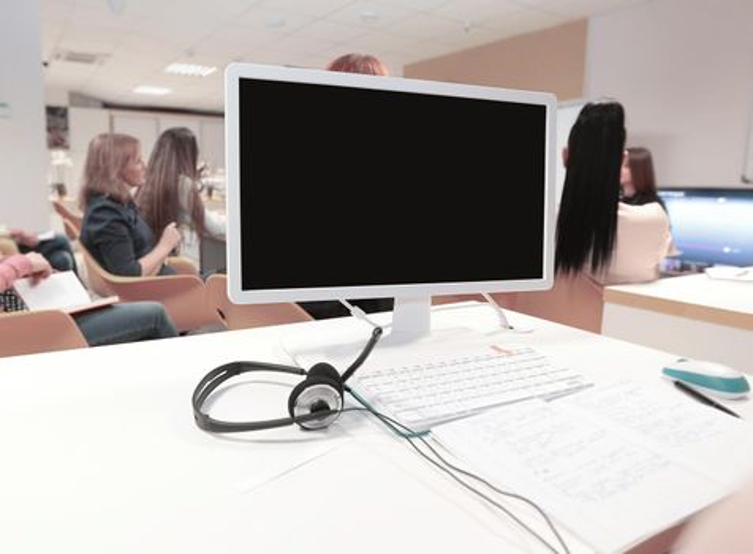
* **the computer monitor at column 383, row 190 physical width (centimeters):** 46.4
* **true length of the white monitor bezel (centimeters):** 43.3
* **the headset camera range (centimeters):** 96.6
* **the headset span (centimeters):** 21.1
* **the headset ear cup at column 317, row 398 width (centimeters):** 5.9
